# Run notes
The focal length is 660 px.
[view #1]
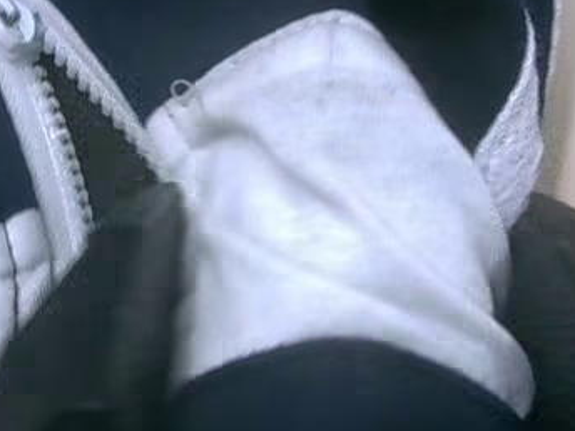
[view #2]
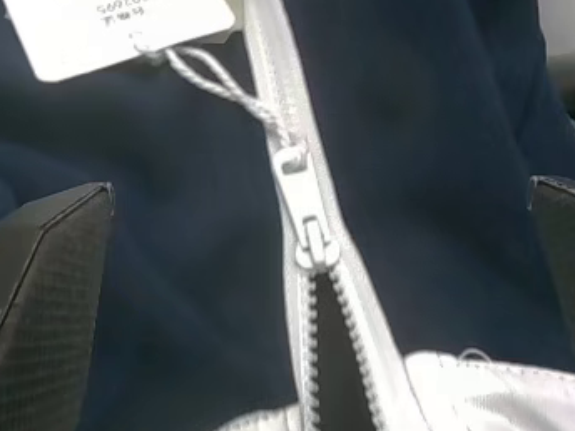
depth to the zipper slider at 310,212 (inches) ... 6.5
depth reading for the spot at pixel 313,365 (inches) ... 5.8
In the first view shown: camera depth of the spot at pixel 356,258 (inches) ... 3.1
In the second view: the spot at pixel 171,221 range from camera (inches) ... 6.2
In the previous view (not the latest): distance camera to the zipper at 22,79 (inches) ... 4.0
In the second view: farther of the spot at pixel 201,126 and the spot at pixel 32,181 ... spot at pixel 201,126
